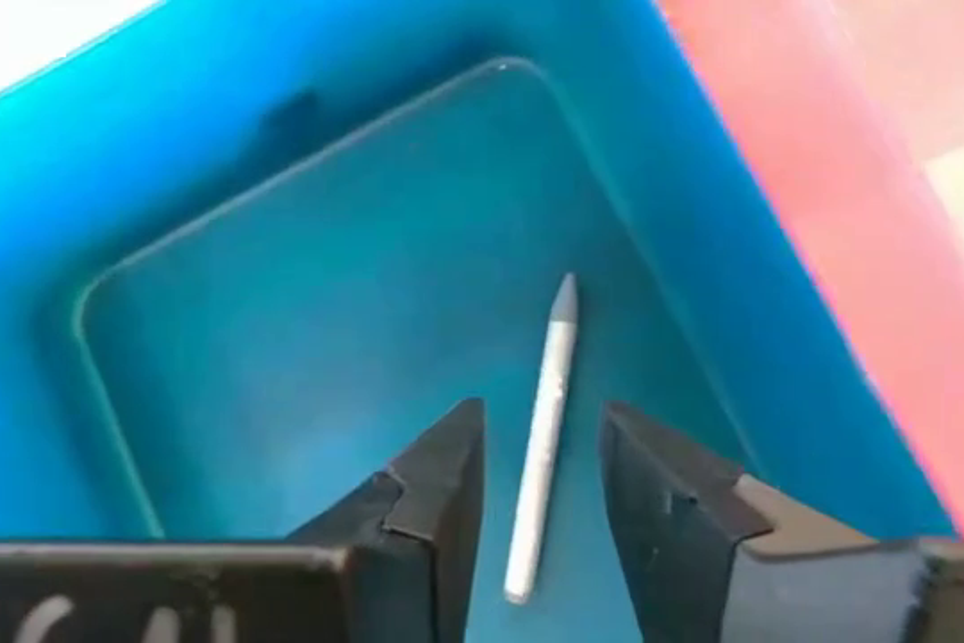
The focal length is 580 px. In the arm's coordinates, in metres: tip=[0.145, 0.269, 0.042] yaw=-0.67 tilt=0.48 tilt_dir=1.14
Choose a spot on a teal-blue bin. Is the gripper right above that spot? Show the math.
Teal-blue bin: at (266, 215)
Where the gripper would land: (559, 418)
Offset right in the picture ≈ -0.090 m
Offset up in the picture ≈ 0.062 m
Picture right, in the arm's axes = (cos(yaw), sin(yaw)) = (cos(-0.67), sin(-0.67)) = (0.784, -0.621)
Picture up, in the arm's axes = (-sin(yaw), cos(yaw)) = (0.621, 0.784)
Move = offset right × picture right + offset up × picture up = -0.090 × (0.784, -0.621) + 0.062 × (0.621, 0.784) = (-0.032, 0.104) m
Goal = tip + move = (0.145, 0.269) + (-0.032, 0.104) = (0.113, 0.373) m
Distance to move = √((-0.032)² + 0.104²) = 0.109 m
Lined up (within 0.02 m)? 0.109 ≥ 0.02, so no
